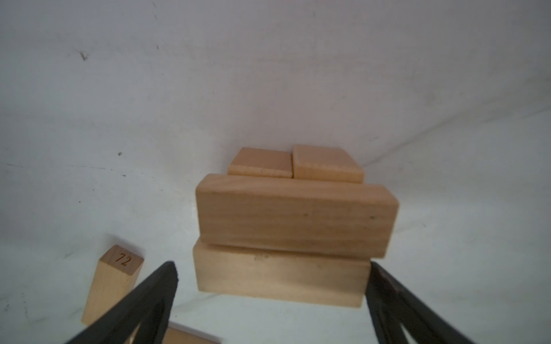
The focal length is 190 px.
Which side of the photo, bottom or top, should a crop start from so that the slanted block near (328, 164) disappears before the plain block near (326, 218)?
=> top
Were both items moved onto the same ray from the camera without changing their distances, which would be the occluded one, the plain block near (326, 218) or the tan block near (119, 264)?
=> the tan block
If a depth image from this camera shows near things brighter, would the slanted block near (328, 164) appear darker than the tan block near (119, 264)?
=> no
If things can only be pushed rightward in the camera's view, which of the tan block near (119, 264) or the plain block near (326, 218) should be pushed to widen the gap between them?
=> the plain block
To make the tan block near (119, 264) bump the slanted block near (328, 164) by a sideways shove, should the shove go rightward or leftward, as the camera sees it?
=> rightward
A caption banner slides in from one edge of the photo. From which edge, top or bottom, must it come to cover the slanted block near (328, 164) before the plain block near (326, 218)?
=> top
